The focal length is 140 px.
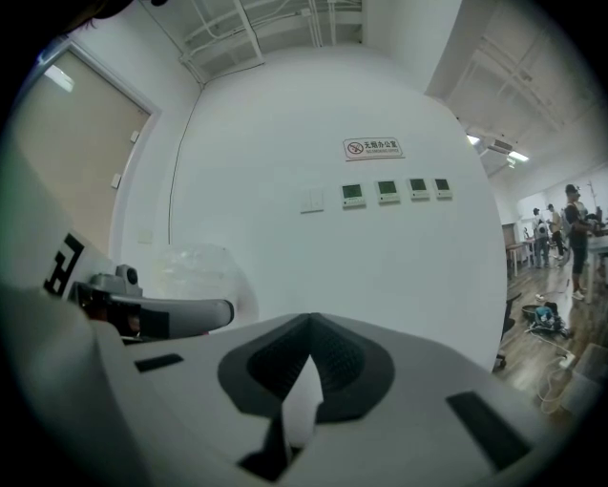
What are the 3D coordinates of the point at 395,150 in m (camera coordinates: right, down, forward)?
(0.383, -0.392, 0.476)

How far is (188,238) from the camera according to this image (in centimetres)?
60.3

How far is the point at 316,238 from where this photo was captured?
0.496 meters

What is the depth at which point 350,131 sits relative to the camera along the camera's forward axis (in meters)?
0.521

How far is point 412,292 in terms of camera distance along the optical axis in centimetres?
41.2

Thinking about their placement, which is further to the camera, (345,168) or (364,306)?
(345,168)

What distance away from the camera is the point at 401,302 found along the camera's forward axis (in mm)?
416

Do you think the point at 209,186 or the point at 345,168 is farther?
the point at 209,186

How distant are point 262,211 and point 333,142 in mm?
419

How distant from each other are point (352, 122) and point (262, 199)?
1.781ft

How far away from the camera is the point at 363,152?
50.0 cm

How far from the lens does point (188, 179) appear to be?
0.658m

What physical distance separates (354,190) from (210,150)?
0.819 m

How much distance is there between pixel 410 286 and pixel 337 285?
26.2cm

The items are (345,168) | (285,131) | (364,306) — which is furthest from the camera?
(285,131)

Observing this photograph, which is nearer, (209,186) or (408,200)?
(408,200)

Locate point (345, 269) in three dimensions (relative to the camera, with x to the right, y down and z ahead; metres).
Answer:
(0.141, 0.088, 0.466)

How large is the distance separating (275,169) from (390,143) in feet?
1.677

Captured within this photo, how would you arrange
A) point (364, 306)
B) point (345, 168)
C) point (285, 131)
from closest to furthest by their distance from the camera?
point (364, 306) < point (345, 168) < point (285, 131)

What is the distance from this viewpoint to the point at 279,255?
512mm

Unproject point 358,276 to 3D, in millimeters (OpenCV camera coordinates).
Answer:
(182, 111, 456)

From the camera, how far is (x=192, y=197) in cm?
63.2

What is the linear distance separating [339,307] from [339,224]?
0.286 metres
